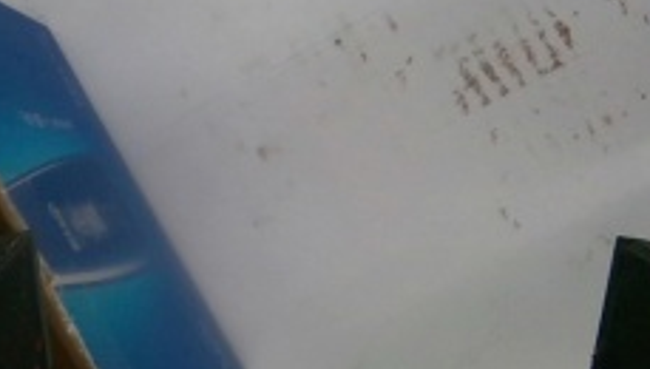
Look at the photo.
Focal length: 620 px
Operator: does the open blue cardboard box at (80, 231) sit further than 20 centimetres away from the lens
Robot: Yes.
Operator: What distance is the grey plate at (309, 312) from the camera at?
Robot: I don't see the grey plate anywhere in the frame.
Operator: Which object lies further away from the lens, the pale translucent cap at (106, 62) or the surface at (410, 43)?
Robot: I can't see the pale translucent cap here.
